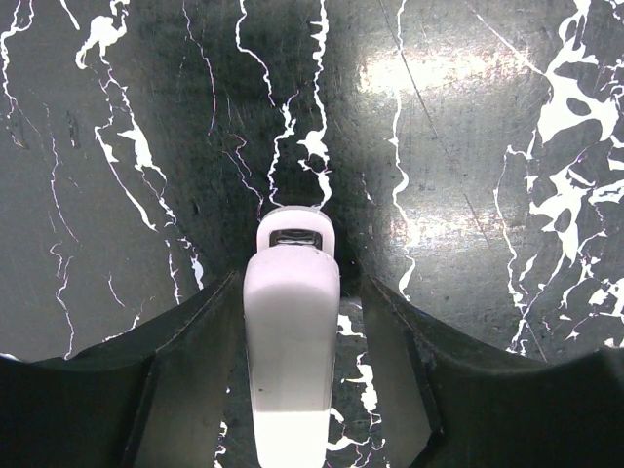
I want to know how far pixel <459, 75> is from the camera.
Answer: 13.1 cm.
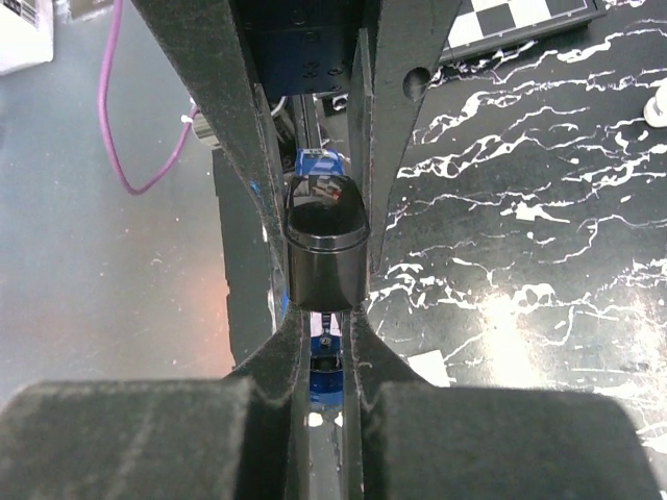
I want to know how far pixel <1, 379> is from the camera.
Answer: 52.3 cm.
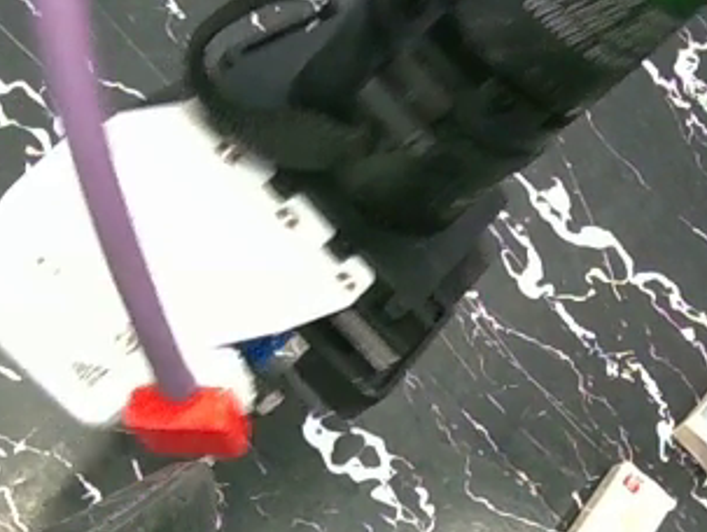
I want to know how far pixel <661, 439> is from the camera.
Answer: 43.0 cm.
